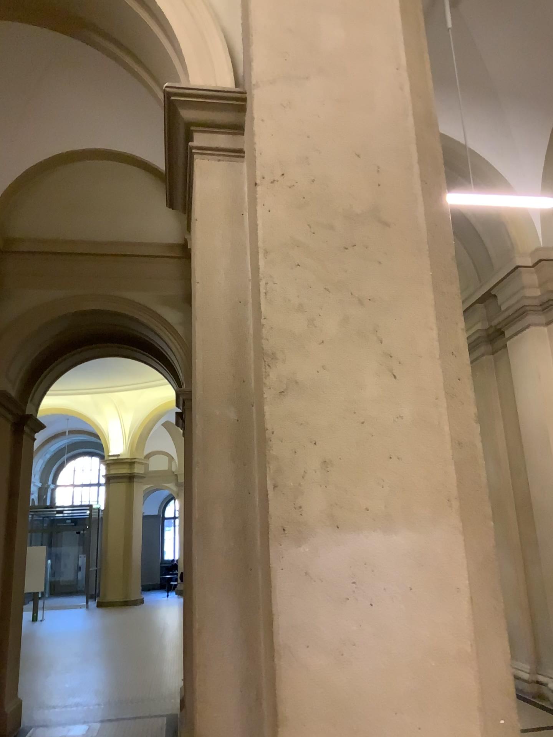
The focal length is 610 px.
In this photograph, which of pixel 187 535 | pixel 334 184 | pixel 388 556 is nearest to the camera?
pixel 388 556

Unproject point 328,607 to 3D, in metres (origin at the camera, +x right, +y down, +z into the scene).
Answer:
(0.13, 0.63, 1.56)

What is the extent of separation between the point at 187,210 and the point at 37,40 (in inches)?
57.7

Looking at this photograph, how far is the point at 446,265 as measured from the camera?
2.06 m

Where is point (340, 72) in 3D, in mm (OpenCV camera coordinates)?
(216, -965, 2051)

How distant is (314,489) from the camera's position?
5.38 feet

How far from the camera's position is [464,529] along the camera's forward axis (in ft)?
5.73

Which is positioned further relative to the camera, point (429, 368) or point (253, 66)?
point (253, 66)

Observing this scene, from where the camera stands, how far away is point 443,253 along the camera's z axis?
6.71ft

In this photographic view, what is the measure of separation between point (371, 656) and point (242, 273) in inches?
46.7

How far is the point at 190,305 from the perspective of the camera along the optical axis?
1.94 m

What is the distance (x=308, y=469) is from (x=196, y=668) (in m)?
0.63

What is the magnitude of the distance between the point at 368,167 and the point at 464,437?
913 millimetres

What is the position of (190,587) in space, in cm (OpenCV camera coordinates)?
(-24, 63, 172)

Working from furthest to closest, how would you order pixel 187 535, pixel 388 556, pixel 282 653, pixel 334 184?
pixel 334 184
pixel 187 535
pixel 388 556
pixel 282 653

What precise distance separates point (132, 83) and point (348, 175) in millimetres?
1443

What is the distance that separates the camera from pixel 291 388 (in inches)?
67.4

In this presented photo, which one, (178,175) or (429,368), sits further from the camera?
(178,175)

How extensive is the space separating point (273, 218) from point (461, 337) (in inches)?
30.0

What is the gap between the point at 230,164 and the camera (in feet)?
6.89

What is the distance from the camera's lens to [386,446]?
170 centimetres

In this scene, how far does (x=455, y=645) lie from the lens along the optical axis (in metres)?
1.58
